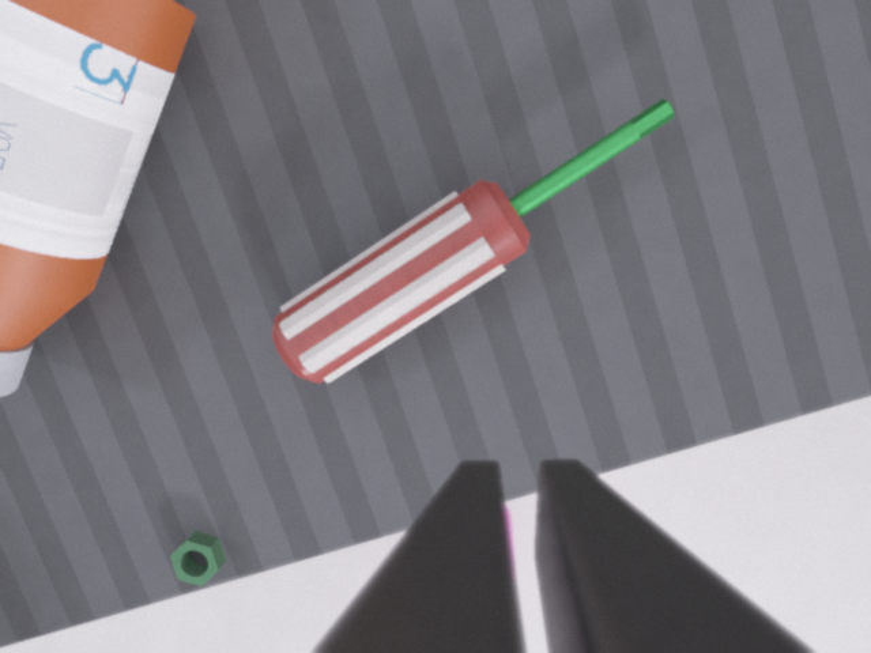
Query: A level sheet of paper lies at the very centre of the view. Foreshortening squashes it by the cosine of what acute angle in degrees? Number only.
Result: 11
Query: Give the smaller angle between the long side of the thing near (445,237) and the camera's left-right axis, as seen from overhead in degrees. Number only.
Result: 33
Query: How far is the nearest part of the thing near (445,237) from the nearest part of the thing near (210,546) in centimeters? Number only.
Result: 6.1
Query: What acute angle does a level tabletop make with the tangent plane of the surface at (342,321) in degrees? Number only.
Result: 5
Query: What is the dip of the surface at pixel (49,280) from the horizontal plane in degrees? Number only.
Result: 61
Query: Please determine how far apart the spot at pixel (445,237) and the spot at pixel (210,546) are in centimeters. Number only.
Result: 11.6
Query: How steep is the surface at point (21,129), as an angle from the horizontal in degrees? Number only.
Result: 25
